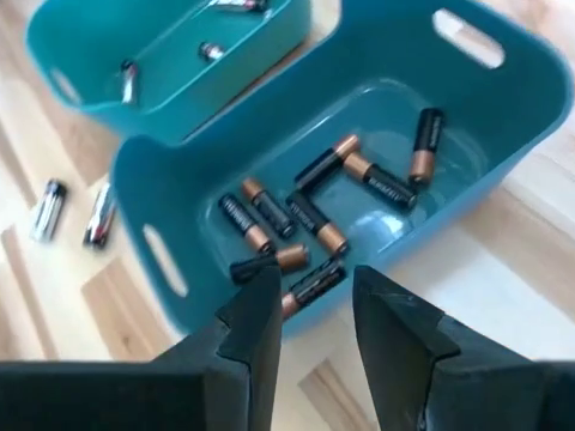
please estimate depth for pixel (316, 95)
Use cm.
The camera is 26.8 centimetres from pixel (316, 95).
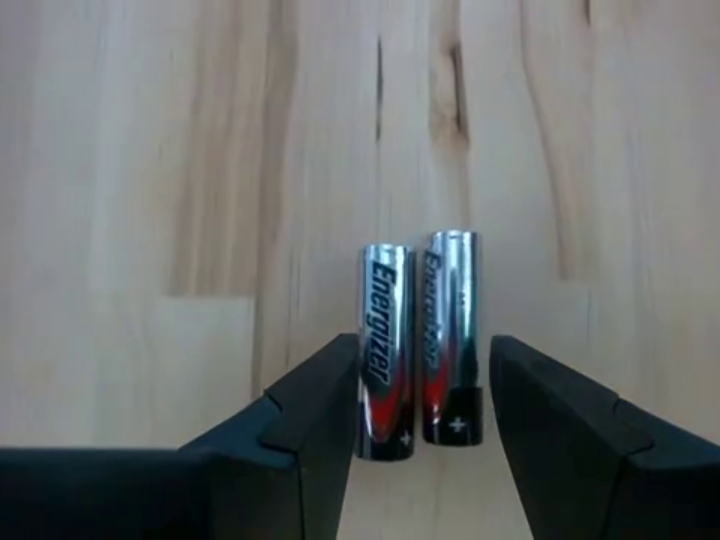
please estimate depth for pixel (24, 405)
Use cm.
The camera is 12.3 centimetres from pixel (24, 405).
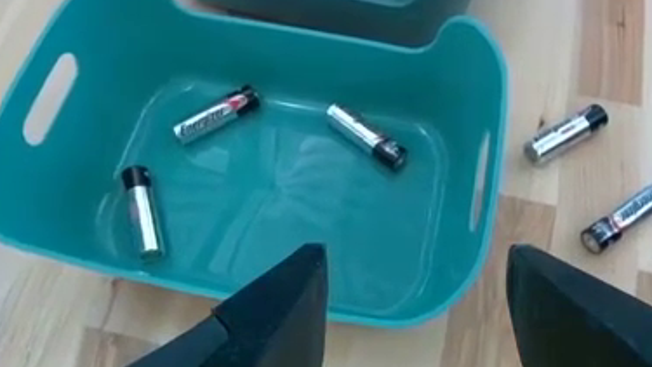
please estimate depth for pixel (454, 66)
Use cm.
The camera is 26.7 centimetres from pixel (454, 66).
